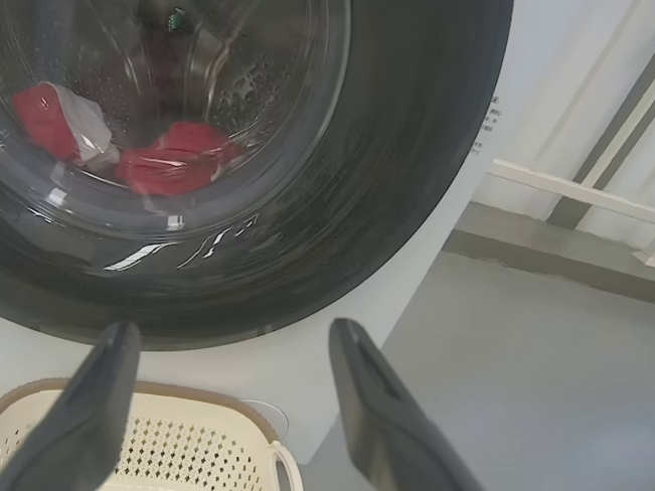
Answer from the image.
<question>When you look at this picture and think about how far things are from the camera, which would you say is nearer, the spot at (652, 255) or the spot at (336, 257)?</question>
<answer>the spot at (336, 257)</answer>
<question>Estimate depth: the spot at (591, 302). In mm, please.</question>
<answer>1555 mm</answer>
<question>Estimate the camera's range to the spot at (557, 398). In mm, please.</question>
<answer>1061 mm</answer>
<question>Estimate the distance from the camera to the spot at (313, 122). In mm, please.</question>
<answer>400 mm</answer>
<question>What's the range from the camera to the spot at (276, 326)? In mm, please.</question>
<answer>428 mm</answer>
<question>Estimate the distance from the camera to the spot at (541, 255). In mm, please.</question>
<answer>1589 mm</answer>
